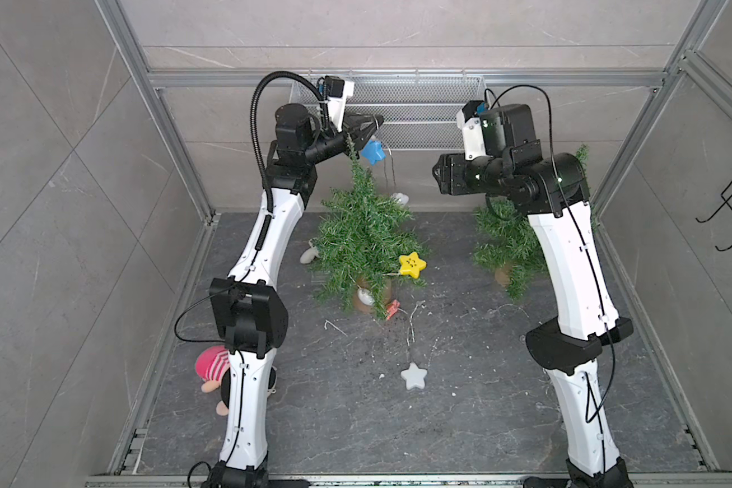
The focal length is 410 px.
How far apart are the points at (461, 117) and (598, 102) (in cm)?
55.4
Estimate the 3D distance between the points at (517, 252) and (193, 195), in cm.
90.5
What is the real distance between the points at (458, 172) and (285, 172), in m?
0.294
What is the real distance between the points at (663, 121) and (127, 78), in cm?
125.9
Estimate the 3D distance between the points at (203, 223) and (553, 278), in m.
1.063
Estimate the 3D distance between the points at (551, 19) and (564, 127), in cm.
28.3
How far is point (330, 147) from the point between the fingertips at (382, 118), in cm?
13.4
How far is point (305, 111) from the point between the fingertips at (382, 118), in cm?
18.4
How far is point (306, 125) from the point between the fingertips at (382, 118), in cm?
18.5
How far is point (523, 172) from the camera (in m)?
0.514
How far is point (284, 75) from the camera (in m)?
0.653
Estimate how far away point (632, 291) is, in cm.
111.8
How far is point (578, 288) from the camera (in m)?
0.529
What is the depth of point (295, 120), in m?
0.680
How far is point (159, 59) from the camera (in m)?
0.915
